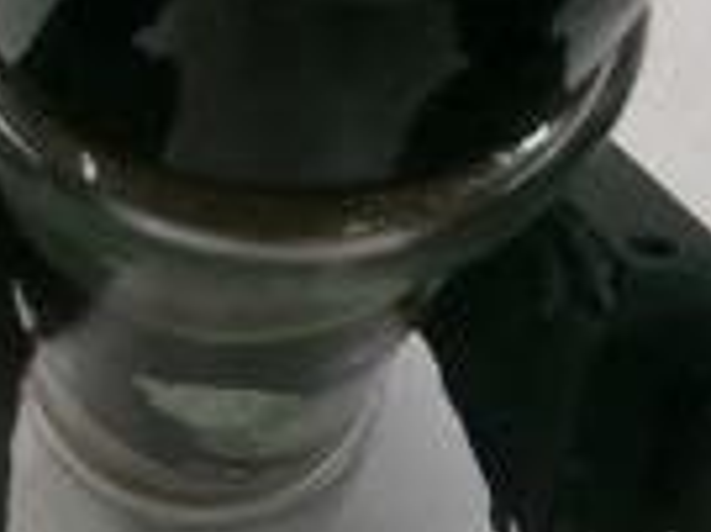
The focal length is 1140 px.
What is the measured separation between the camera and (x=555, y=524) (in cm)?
6.7

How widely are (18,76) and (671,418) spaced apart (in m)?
0.04

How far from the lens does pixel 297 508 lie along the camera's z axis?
0.421ft

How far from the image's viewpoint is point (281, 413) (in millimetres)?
82

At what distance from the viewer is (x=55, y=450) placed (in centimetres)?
12.1

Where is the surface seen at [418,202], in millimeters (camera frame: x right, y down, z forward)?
(3, -3, 51)

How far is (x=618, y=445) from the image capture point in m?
0.06

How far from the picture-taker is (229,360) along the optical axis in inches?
2.67

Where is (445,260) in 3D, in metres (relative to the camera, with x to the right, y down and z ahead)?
(0.004, 0.000, 0.055)

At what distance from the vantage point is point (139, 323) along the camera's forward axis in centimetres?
6.4

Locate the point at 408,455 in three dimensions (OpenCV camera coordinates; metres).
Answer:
(0.005, 0.022, 0.133)

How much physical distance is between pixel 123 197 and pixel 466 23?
0.02 metres

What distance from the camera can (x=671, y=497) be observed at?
65 millimetres

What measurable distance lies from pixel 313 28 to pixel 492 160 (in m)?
0.02

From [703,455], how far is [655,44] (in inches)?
4.40

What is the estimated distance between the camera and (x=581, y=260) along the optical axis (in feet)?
0.21
